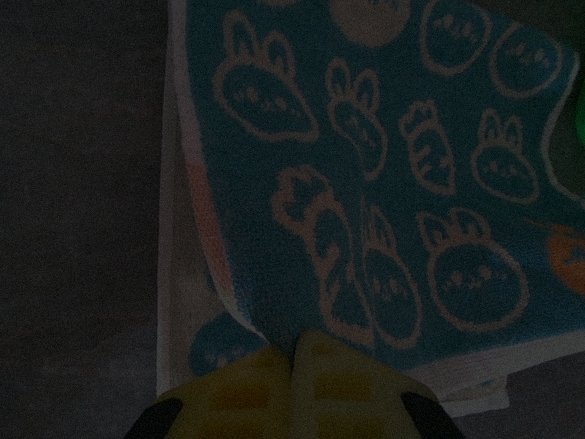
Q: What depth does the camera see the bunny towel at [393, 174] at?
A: 19.9 centimetres
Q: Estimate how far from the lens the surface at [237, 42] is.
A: 15.0 centimetres
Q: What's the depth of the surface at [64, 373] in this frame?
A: 16.5 centimetres
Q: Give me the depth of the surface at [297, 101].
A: 16.1 centimetres
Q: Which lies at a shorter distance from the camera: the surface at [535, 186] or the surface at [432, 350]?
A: The surface at [432, 350]
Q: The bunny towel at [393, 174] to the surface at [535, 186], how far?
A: 11.0 centimetres
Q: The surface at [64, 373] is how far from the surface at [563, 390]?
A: 37.5 centimetres
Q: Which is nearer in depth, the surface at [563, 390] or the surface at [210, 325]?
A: The surface at [210, 325]
